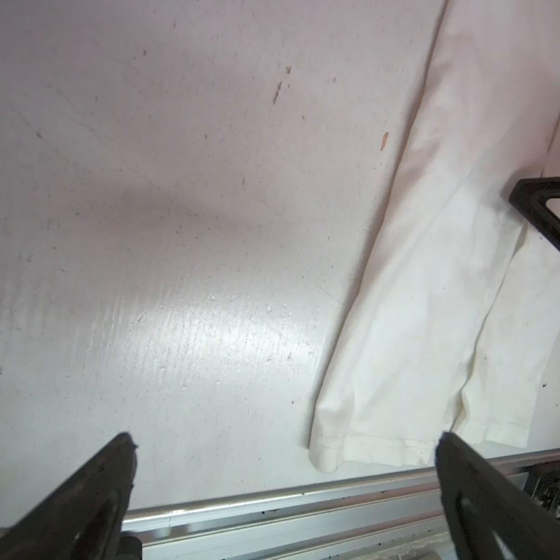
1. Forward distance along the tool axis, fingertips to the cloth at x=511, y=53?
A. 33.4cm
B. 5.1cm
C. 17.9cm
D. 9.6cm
C. 17.9cm
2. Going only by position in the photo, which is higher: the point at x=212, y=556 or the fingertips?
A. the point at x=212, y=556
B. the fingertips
B. the fingertips
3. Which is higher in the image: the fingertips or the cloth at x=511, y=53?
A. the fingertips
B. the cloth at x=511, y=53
B. the cloth at x=511, y=53
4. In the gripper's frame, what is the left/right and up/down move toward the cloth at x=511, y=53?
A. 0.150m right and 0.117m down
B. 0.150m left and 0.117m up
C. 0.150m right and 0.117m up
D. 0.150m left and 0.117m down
C. 0.150m right and 0.117m up
